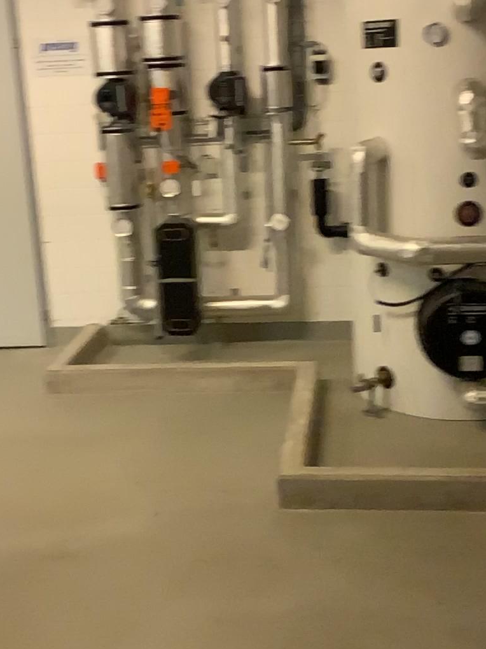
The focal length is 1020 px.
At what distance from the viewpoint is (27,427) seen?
15.0 ft

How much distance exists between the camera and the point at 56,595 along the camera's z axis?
3182 mm

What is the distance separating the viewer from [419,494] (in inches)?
142

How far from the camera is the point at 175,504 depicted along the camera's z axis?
148 inches

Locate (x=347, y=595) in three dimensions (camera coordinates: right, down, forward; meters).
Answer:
(0.31, 0.81, 3.10)

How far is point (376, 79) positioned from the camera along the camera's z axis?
4142mm

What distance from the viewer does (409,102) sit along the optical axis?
4.13 metres

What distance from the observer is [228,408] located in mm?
4699

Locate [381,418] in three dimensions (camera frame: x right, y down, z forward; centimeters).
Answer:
(59, 40, 439)

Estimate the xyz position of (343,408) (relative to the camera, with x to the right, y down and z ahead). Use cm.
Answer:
(44, 37, 449)

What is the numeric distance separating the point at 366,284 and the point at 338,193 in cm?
44

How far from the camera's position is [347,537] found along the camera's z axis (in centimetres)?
344

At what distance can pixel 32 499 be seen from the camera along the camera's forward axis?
12.6 feet
